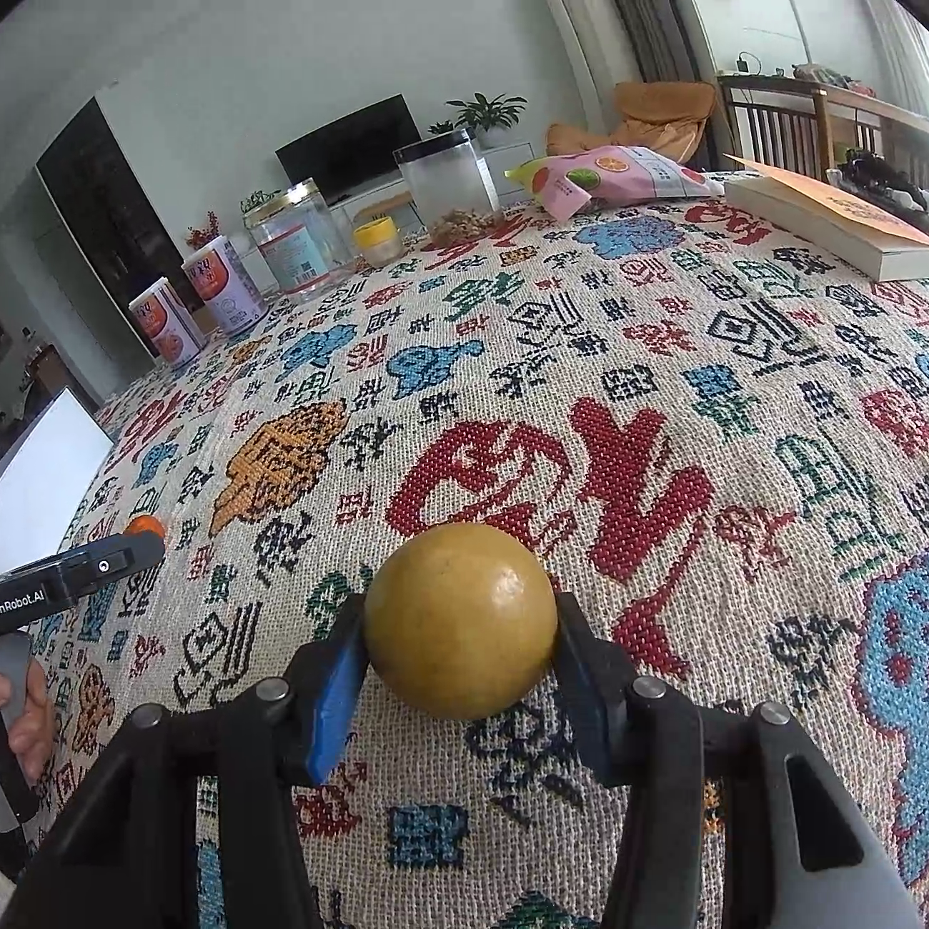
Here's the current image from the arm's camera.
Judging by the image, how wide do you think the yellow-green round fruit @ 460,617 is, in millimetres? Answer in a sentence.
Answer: A gripper closing on the yellow-green round fruit @ 460,617 needs an opening of about 47 millimetres.
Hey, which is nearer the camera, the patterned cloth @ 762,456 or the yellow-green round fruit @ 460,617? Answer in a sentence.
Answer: For the patterned cloth @ 762,456 versus the yellow-green round fruit @ 460,617, closer to the camera is the yellow-green round fruit.
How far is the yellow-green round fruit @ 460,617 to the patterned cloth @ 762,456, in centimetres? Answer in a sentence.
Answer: Measured point to point, the yellow-green round fruit @ 460,617 and the patterned cloth @ 762,456 are 12.3 centimetres apart.
